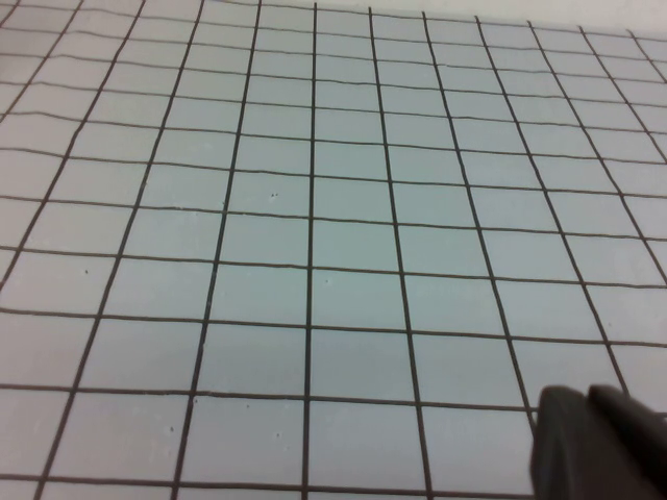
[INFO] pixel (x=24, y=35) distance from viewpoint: 61.5 centimetres.
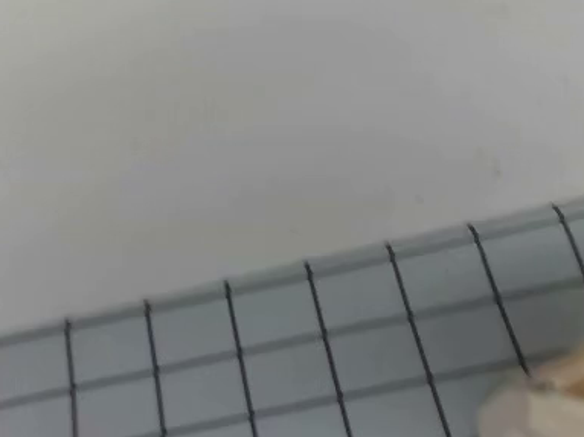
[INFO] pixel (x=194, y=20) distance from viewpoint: 39.6 centimetres.
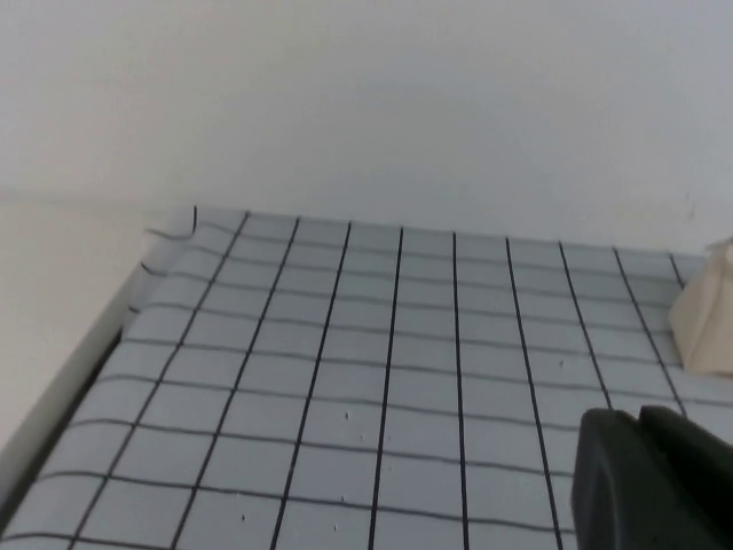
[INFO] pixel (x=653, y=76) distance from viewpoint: 56.5 centimetres.
